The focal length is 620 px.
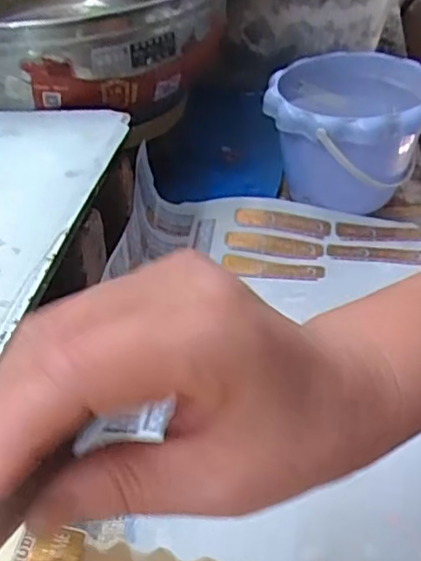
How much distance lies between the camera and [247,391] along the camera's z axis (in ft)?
0.522

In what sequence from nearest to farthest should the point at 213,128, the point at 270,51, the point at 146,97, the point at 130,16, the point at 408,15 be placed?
the point at 130,16 < the point at 146,97 < the point at 213,128 < the point at 270,51 < the point at 408,15

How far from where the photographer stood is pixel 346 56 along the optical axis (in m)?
0.653

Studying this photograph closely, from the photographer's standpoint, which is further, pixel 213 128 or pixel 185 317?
pixel 213 128

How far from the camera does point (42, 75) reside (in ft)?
1.713

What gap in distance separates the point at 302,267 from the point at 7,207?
0.269m

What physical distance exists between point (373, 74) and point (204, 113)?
0.194 metres

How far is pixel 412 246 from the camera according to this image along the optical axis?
23.24 inches

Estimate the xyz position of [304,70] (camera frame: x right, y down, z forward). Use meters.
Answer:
(0.089, -0.201, 0.644)

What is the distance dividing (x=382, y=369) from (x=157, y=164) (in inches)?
18.12

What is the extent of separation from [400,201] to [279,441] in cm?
53.0

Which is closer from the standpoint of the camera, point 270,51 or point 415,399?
point 415,399

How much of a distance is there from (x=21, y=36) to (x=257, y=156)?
0.321 metres

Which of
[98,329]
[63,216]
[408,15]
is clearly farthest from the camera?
[408,15]

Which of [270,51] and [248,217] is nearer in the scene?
[248,217]

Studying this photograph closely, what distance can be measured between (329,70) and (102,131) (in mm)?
261

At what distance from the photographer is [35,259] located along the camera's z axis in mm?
383

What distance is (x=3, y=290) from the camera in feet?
1.183

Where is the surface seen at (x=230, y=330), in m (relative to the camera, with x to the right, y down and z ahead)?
(0.005, 0.013, 0.155)

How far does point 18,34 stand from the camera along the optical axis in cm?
50.4

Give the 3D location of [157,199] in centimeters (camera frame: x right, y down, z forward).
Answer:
(-5.3, -7.6, 61.5)

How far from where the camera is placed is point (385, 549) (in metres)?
0.359

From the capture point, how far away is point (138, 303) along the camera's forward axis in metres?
0.159
